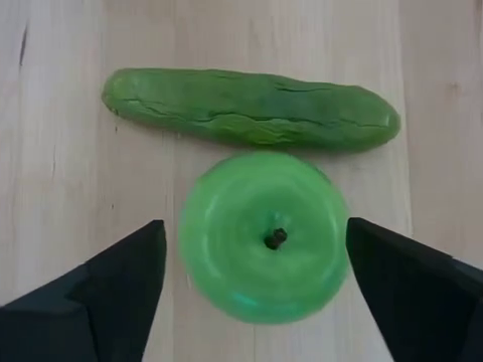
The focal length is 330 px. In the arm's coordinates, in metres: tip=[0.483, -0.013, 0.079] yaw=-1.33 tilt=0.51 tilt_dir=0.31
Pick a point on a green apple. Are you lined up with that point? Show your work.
Green apple: at (263, 225)
Going straight down, the gripper lands at: (253, 232)
Gap right in the picture ~ 0.004 m
Gap up in the picture ~ 0.003 m
Picture right, in the arm's axes = (cos(yaw), sin(yaw)) = (cos(-1.33), sin(-1.33)) = (0.238, -0.971)
Picture up, in the arm's axes = (-sin(yaw), cos(yaw)) = (0.971, 0.238)
Move = gap right * picture right + gap up * picture up = 0.004 * (0.238, -0.971) + 0.003 * (0.971, 0.238) = (0.004, -0.003) m
Goal = tip + move = (0.483, -0.013) + (0.004, -0.003) = (0.487, -0.016) m
Distance to move = sqrt(0.004**2 + (-0.003)**2) = 0.005 m
Lined up (within 0.02 m)? 0.005 < 0.02, so yes
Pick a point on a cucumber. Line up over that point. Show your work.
Cucumber: at (257, 110)
Going straight down, the gripper lands at: (253, 232)
Gap right in the picture ~ 0.004 m
Gap up in the picture ~ 0.060 m
Picture right, in the arm's axes = (cos(yaw), sin(yaw)) = (cos(-1.33), sin(-1.33)) = (0.238, -0.971)
Picture up, in the arm's axes = (-sin(yaw), cos(yaw)) = (0.971, 0.238)
Move = gap right * picture right + gap up * picture up = 0.004 * (0.238, -0.971) + 0.060 * (0.971, 0.238) = (0.059, 0.010) m
Goal = tip + move = (0.483, -0.013) + (0.059, 0.010) = (0.542, -0.003) m
Distance to move = sqrt(0.059**2 + 0.010**2) = 0.060 m
Already lined up (within 0.02 m)? 0.060 >= 0.02, so no
